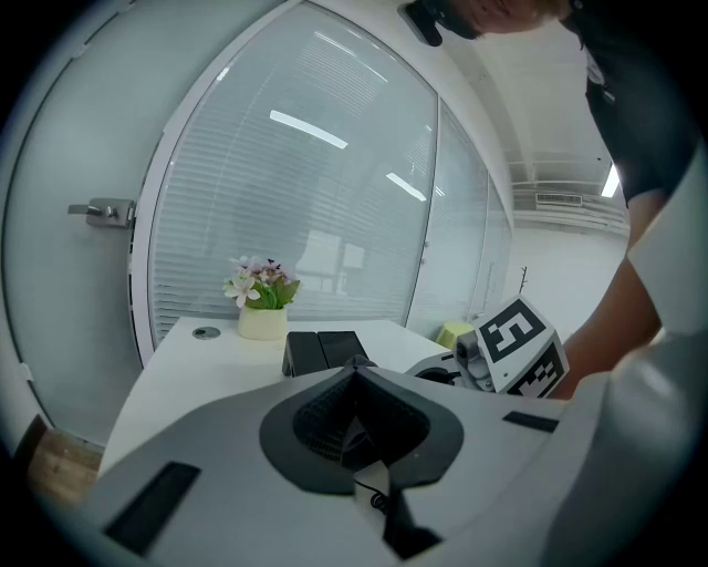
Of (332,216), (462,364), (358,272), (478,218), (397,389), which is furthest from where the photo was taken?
(478,218)

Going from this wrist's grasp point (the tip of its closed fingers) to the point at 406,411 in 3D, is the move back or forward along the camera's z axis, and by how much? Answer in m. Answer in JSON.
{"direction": "back", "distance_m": 0.050}

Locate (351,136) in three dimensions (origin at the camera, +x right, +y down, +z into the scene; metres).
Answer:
(-0.011, -0.566, 0.518)

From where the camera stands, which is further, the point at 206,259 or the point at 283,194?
the point at 283,194

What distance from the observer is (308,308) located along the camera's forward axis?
0.576 metres

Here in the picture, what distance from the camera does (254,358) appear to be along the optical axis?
0.962ft

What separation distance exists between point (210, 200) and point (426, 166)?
3.243ft

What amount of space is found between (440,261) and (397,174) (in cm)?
58.5

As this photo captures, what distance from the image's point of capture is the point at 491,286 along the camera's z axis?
75.22 inches

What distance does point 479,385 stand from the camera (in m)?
0.114

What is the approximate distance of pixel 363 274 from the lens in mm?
679

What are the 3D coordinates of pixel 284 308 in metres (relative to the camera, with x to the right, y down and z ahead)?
(-0.180, 0.062, 0.416)

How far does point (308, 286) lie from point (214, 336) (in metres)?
0.320

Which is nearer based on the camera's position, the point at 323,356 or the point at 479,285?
the point at 323,356

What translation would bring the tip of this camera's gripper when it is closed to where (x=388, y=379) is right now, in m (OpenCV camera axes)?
(0.012, 0.001, -0.022)

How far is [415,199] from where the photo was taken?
2.499 ft

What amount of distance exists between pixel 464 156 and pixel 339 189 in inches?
49.24

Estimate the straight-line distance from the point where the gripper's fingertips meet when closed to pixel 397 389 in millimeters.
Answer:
38

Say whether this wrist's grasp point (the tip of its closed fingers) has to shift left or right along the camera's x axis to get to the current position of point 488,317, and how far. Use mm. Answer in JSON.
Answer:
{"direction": "right", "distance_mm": 132}

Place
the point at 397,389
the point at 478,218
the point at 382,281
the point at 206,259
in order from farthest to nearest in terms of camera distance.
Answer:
the point at 478,218 > the point at 382,281 > the point at 206,259 > the point at 397,389

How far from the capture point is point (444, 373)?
0.534 ft

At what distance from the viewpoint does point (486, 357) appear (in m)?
0.115

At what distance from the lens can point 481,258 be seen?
1443 mm

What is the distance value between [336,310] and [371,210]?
0.419m

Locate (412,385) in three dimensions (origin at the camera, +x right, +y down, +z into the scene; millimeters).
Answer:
(30, 53, 77)

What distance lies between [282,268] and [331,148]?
18.04 inches

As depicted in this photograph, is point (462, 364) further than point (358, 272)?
No
